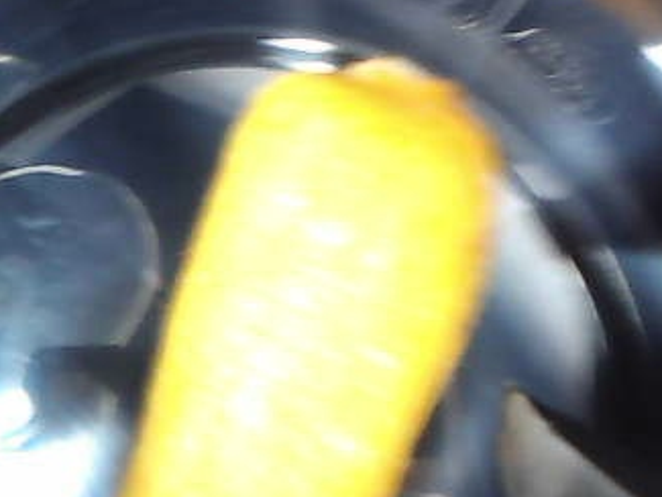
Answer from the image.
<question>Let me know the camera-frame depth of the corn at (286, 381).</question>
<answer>10.8 cm</answer>
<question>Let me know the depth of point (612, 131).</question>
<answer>15.6 cm</answer>
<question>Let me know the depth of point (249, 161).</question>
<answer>11.3 cm</answer>
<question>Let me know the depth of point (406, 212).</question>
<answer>11.0 cm</answer>
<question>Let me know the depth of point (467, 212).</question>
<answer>11.3 cm</answer>
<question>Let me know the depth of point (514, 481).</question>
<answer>10.7 cm</answer>
